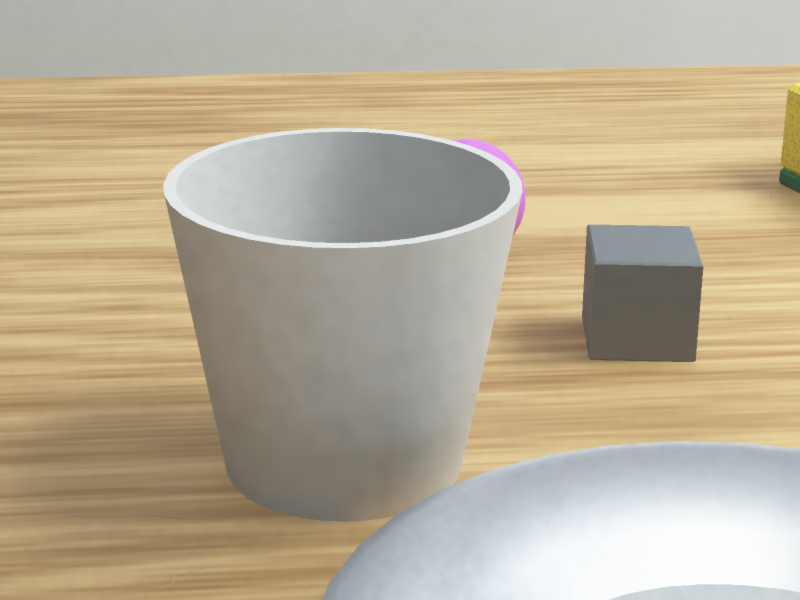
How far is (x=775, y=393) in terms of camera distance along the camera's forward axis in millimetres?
518

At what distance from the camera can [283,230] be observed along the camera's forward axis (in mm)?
485

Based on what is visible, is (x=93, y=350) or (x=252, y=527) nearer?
(x=252, y=527)

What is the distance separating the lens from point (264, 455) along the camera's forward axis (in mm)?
444

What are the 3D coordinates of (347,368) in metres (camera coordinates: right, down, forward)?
(-0.012, 0.016, 0.423)

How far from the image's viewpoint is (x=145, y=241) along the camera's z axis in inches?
24.48

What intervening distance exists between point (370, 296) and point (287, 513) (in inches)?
2.71

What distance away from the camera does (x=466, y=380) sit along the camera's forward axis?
0.446 m

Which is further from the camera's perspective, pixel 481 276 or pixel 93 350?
pixel 93 350

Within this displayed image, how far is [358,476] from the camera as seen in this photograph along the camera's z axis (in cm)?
44.1

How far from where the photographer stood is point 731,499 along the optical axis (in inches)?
17.03

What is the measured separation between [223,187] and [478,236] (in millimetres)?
83

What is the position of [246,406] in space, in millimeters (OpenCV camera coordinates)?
(-37, 26, 439)

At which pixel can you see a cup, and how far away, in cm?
(342, 325), 41.7 cm

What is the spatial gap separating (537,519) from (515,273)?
7.34 inches

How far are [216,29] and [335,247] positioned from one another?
0.519 meters

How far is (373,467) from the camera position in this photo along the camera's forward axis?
1.445ft

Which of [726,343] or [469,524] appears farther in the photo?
[726,343]
